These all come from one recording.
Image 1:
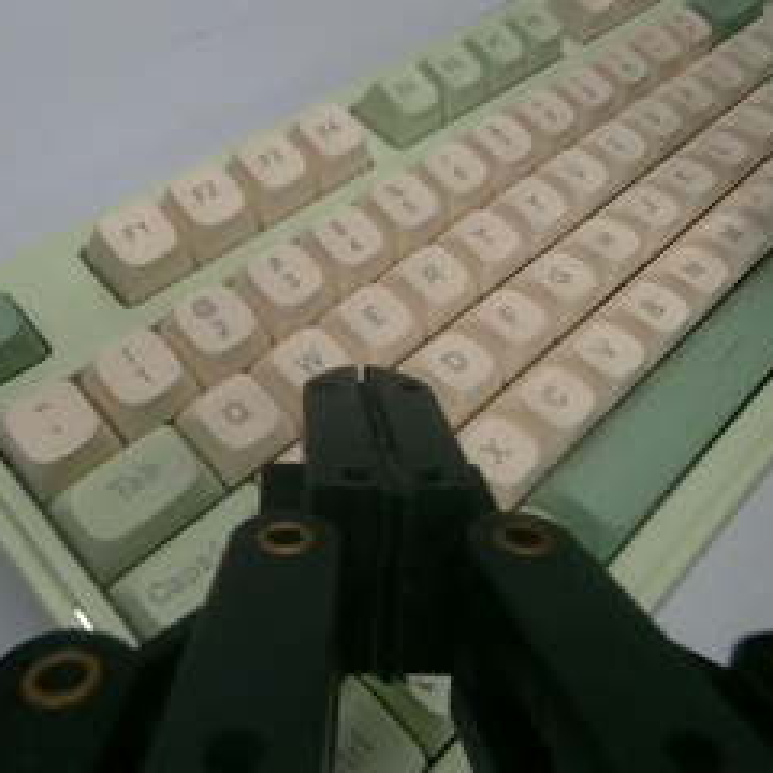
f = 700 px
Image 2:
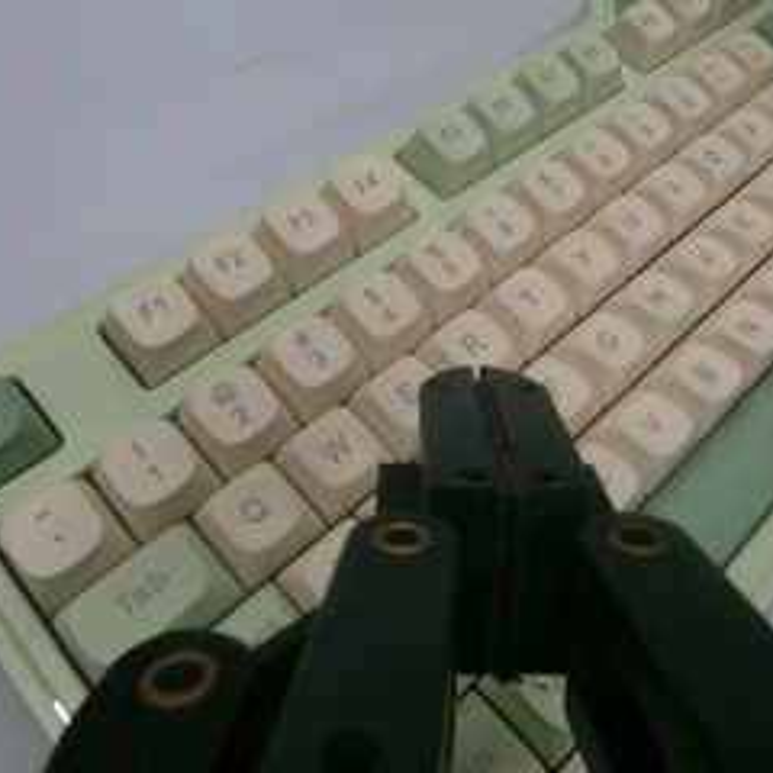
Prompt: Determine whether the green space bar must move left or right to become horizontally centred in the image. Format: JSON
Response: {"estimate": "left"}

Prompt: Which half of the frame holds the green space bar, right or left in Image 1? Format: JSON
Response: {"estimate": "right"}

